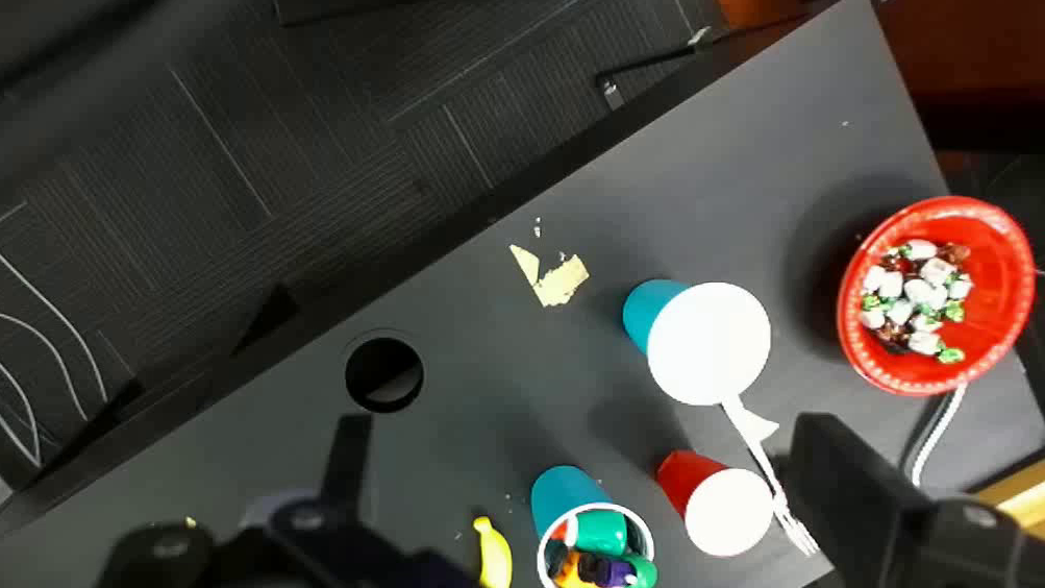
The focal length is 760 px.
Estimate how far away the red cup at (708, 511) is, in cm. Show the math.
Physical size ≈ 7.4 cm
Edges: (697, 546), (724, 465)
Size in pixels = √((724 - 697)² + (546 - 465)²) = 85 px
Distance = focal length × physical size / size in pixels = 760 × 7.4 / 85 = 66.2 cm
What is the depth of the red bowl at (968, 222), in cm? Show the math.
Physical size ≈ 18.0 cm
Edges: (841, 343), (1030, 248)
Size in pixels = √((1030 - 841)² + (343 - 248)²) = 212 px
Distance = focal length × physical size / size in pixels = 760 × 18.0 / 212 = 64.5 cm
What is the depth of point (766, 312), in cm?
71.4
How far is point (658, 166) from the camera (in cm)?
67.1
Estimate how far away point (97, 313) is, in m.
1.44
